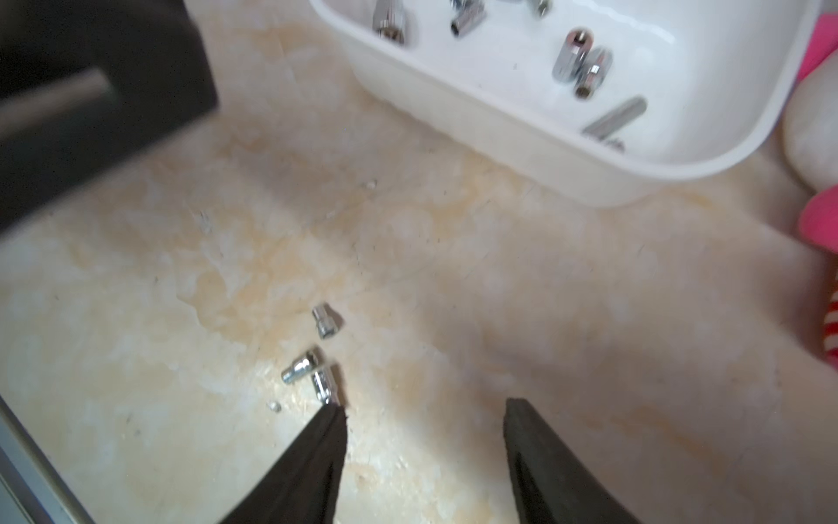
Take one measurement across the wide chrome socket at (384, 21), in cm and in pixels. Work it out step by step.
True size ≈ 2.3 cm
Edges: (373, 21), (405, 22)
Apparent size = √((405 − 373)² + (22 − 21)²) = 32 px
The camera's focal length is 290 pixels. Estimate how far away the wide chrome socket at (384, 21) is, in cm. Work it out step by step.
Distance = focal length × true size / apparent size = 290 × 2.3 / 32 = 20.8 cm
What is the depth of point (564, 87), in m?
0.209
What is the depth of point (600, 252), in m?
0.184
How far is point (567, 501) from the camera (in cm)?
5.9
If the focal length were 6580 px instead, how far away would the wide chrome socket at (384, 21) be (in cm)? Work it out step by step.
Distance = focal length × true size / apparent size = 6580 × 2.3 / 32 = 472.9 cm
